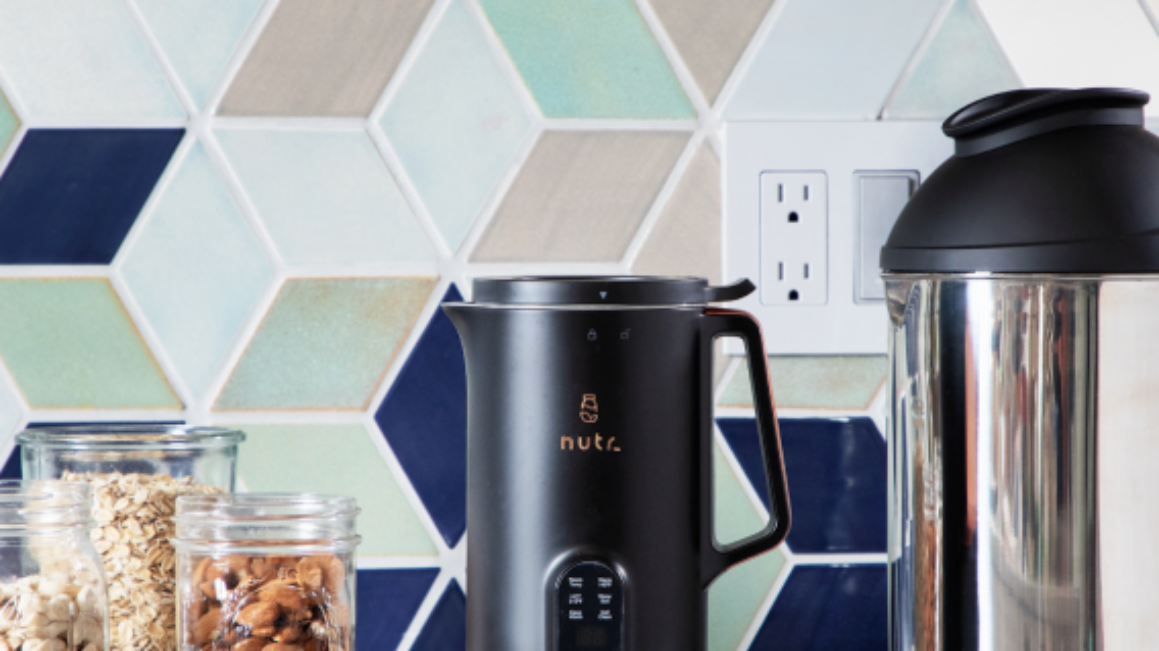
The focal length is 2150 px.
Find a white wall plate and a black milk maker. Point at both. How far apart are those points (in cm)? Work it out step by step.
White wall plate: at (843, 221), depth ≈ 114.3 cm
Black milk maker: at (1106, 452), depth ≈ 92.5 cm
Difference across the image ≈ 15.6 cm
Depth difference = 114.3 - 92.5 = 21.8 cm
Distance = sqrt(difference across the image^2 + depth difference^2) = sqrt(15.6^2 + 21.8^2) = 26.8 cm
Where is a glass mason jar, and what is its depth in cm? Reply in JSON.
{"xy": [137, 547], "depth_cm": 101.6}
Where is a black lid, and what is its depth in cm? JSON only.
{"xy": [1064, 194], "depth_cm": 91.5}
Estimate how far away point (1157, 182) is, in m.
0.923
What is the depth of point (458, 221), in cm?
114.4
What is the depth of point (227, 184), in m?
1.138
